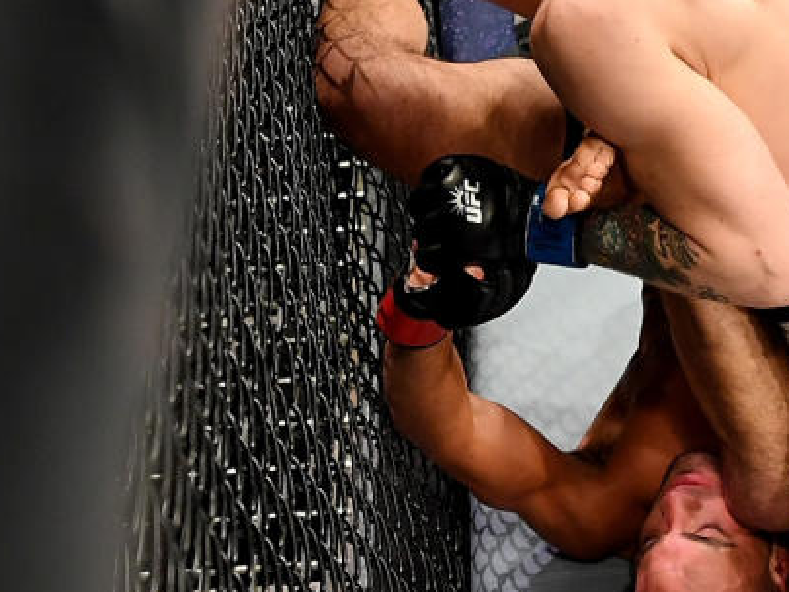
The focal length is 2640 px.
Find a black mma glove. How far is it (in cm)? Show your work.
Location: (479, 239)
Opposite edges: (436, 321), (516, 172)
Apparent size = sqrt((516 - 436)^2 + (321 - 172)^2) = 169 px
True size ≈ 15.2 cm
Distance = focal length * true size / apparent size = 2640 * 15.2 / 169 = 237.4 cm
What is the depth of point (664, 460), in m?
2.63
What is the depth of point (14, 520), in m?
1.18
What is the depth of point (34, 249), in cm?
119.9
